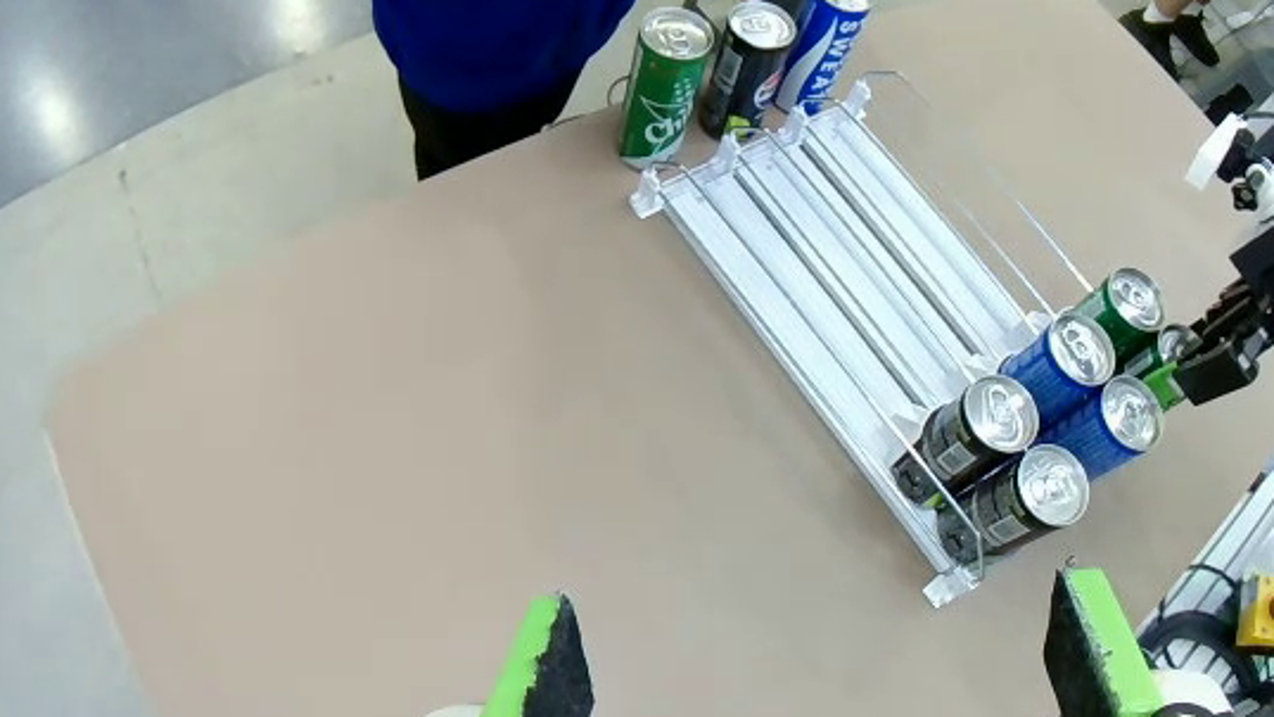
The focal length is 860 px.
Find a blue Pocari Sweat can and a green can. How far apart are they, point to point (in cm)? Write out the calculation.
Blue Pocari Sweat can: at (1118, 426), depth ≈ 51.0 cm
Green can: at (674, 39), depth ≈ 56.1 cm
Gap in the image plane ≈ 38.7 cm
Depth gap = 56.1 - 51.0 = 5.1 cm
Distance = √(gap in the image plane² + depth gap²) = √(38.7² + 5.1²) = 39.0 cm
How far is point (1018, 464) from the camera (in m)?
0.508
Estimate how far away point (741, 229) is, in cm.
66.2
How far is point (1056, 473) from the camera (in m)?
0.503
